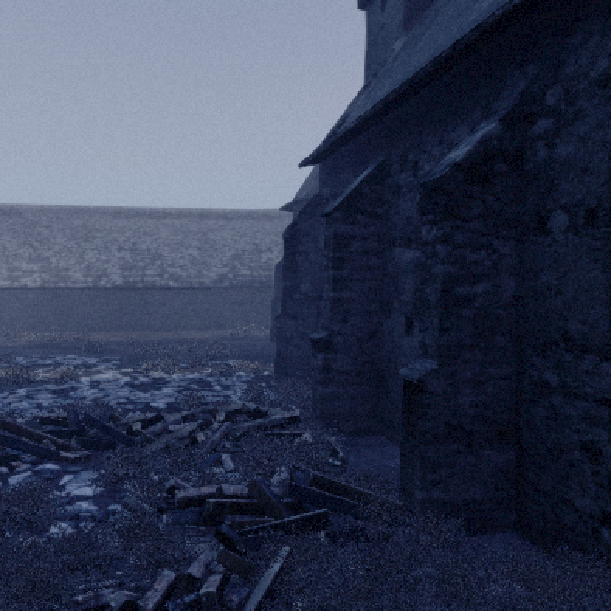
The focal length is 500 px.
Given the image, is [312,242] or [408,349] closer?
[408,349]

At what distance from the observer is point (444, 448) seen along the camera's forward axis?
23.8 ft

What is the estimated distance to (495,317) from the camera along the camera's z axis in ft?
24.2

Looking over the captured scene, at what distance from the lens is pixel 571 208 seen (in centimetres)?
645

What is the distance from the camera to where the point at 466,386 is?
7291mm

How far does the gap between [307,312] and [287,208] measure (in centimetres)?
1230

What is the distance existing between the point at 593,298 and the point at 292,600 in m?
4.74

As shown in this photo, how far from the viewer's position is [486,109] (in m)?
7.92

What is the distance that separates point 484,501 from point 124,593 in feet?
16.2

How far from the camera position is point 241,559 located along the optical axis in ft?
18.5

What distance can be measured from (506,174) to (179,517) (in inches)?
260

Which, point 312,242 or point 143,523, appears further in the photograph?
point 312,242

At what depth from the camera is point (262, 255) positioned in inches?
1442

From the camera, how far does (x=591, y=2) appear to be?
605 centimetres

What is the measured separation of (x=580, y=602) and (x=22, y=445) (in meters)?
8.91

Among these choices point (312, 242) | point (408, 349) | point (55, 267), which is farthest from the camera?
point (55, 267)

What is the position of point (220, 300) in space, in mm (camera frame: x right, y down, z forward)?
(-5965, -435, 33668)

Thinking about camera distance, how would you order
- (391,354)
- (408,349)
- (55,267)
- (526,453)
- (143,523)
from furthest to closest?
1. (55,267)
2. (391,354)
3. (408,349)
4. (526,453)
5. (143,523)

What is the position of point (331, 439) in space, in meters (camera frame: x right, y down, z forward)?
(0.44, 2.67, 10.34)

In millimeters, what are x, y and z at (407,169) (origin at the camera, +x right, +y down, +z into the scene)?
(2012, -2808, 10371)

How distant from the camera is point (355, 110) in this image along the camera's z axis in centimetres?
1501

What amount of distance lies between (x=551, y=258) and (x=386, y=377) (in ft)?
17.5
